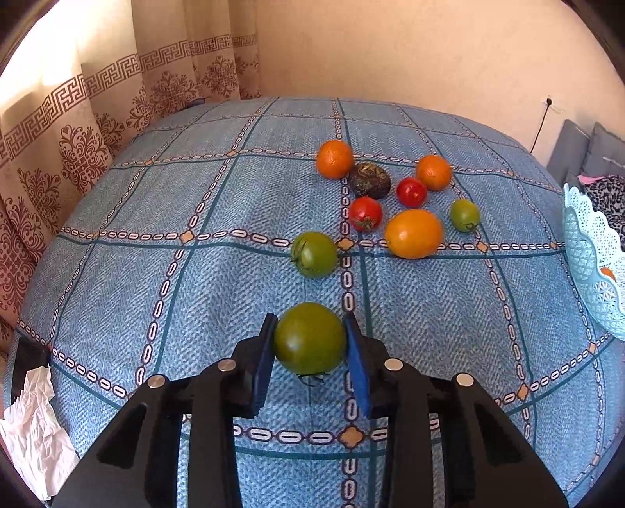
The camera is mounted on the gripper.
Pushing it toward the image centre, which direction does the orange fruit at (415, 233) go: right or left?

left

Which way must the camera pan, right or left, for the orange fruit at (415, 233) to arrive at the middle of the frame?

right

